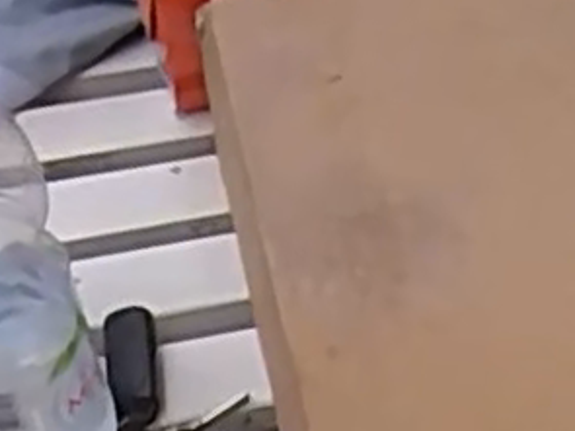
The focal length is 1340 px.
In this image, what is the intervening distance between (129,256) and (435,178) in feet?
0.709

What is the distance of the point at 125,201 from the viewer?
2.536 feet

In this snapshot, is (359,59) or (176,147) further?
(176,147)

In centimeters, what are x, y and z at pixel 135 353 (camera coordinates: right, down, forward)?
(-7.3, 6.7, 66.2)

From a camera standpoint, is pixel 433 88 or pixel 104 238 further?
pixel 104 238

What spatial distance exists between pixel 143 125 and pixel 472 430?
380mm

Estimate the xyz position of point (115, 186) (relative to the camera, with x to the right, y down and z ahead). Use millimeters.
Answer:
(-96, -16, 780)

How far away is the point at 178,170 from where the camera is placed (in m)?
0.778

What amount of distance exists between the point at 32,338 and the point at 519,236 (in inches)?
8.32

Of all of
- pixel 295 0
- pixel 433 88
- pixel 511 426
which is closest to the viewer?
pixel 511 426

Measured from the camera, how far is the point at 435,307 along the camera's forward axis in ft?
1.749

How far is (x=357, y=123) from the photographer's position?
24.36 inches

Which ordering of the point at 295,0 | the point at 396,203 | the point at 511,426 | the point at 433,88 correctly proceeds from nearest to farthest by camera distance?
the point at 511,426, the point at 396,203, the point at 433,88, the point at 295,0

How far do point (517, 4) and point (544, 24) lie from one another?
0.79 inches

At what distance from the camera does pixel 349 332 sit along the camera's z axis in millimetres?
530

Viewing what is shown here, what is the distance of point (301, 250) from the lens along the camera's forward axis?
559 mm

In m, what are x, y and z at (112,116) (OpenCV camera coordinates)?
(-0.102, -0.058, 0.819)

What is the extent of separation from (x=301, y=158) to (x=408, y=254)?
0.073 metres

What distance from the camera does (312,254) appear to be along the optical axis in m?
0.558

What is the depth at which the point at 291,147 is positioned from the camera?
601 mm

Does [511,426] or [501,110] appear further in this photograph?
[501,110]

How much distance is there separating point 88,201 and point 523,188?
29.1cm

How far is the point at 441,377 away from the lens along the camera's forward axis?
0.506m
